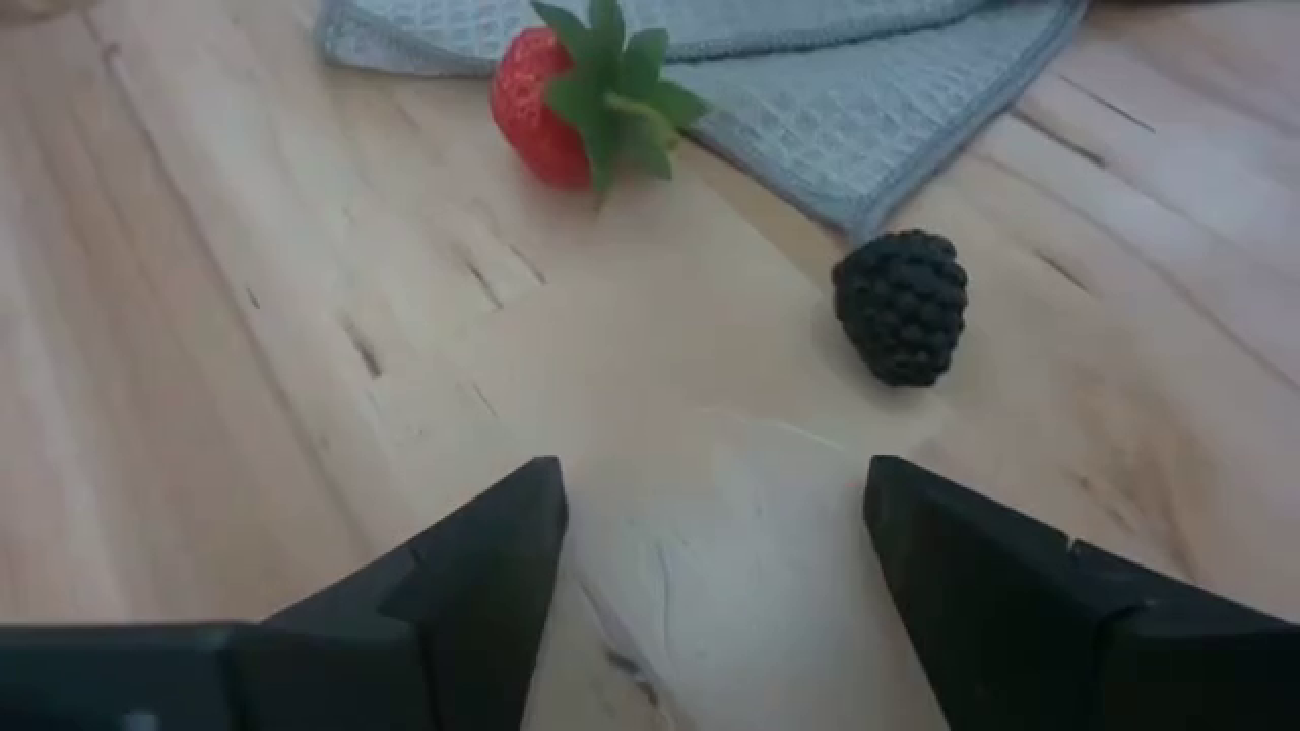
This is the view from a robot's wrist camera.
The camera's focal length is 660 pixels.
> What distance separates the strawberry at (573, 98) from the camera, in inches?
4.9
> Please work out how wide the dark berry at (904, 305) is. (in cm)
2.1
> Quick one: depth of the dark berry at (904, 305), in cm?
11.1
